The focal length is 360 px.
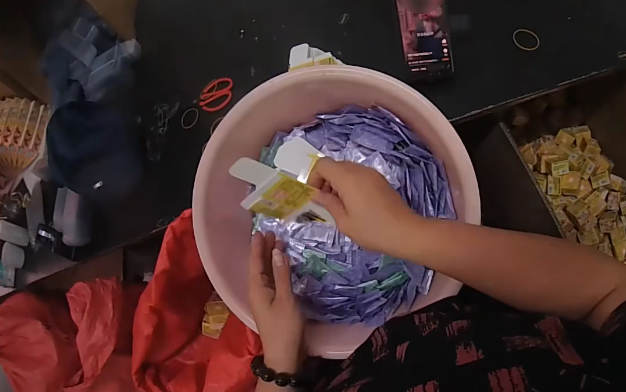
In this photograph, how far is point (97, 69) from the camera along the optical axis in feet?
2.486

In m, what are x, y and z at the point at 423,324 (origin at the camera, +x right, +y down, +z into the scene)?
(0.104, 0.126, 0.319)

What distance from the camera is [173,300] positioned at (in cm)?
60.7

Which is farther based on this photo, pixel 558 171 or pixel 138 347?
pixel 558 171

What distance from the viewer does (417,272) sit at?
439 millimetres

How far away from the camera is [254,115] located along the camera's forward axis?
43.9cm

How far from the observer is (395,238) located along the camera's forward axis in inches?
12.73

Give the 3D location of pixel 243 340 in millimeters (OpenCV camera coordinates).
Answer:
(-121, 236, 553)

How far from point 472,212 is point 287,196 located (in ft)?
0.677

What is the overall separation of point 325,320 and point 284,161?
0.741 feet

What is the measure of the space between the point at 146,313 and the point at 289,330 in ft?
1.240

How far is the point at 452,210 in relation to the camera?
0.406 m

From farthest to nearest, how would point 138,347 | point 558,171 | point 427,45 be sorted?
point 558,171 > point 138,347 > point 427,45

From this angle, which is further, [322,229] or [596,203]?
[596,203]

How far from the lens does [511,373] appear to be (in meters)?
0.192

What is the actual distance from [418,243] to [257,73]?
0.491m

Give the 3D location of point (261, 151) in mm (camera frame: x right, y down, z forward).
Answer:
(-77, -64, 521)

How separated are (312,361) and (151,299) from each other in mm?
307

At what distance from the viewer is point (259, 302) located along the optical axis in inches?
14.89

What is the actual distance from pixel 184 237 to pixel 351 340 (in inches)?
12.46

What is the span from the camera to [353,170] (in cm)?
34.9

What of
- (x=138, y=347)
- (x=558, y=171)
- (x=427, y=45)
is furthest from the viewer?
(x=558, y=171)

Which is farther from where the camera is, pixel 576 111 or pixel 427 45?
pixel 576 111
